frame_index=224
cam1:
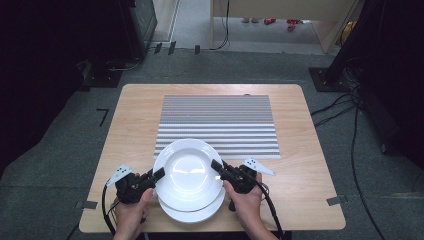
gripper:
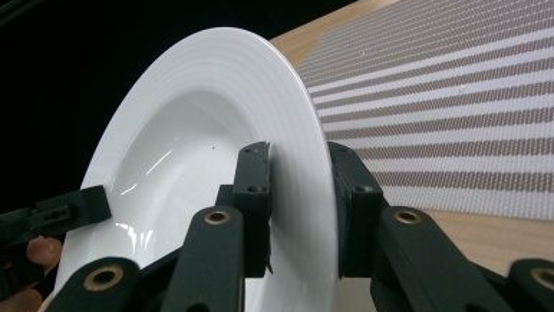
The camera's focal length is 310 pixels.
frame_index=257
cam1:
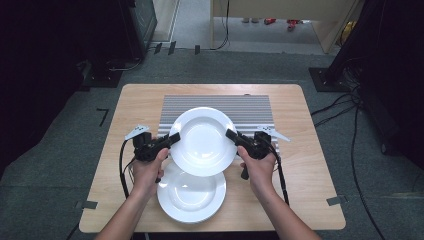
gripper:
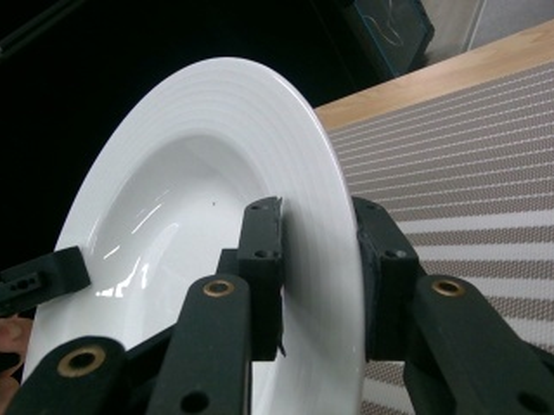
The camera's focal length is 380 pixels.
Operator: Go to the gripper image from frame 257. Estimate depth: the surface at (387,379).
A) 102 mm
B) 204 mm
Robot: B) 204 mm
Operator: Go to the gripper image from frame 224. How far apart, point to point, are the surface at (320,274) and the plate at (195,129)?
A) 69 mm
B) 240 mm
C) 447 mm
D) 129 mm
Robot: D) 129 mm
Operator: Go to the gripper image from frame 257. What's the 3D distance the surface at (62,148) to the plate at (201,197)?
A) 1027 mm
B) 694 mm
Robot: A) 1027 mm
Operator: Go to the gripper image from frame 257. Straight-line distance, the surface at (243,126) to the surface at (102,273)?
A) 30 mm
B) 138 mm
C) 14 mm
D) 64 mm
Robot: B) 138 mm
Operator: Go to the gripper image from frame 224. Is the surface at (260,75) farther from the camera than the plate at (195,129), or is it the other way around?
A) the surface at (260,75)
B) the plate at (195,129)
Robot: B) the plate at (195,129)
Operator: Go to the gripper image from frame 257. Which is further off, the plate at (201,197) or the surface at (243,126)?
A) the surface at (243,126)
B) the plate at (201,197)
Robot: B) the plate at (201,197)
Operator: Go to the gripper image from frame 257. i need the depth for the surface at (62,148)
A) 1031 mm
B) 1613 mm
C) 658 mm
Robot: A) 1031 mm
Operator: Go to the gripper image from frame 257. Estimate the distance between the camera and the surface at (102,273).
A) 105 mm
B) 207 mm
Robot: B) 207 mm
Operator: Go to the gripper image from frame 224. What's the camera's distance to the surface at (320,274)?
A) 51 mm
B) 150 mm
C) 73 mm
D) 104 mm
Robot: C) 73 mm
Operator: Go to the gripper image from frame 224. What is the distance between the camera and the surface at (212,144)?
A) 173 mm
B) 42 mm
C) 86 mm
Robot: A) 173 mm
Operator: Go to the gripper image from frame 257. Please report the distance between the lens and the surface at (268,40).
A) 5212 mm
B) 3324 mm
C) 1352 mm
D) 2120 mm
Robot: C) 1352 mm
